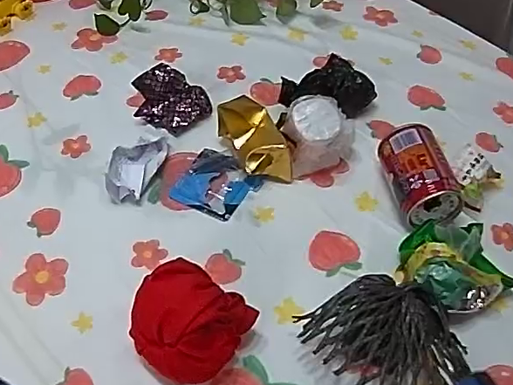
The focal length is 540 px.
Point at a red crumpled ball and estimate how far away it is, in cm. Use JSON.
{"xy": [184, 319], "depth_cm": 37.4}
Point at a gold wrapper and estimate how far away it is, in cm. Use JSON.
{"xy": [253, 133], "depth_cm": 54.1}
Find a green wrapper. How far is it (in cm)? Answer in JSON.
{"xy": [458, 268], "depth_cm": 41.8}
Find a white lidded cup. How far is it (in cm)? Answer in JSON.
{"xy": [317, 131], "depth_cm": 50.0}
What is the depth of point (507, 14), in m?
1.01
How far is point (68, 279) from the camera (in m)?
0.48
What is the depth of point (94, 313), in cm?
45.8
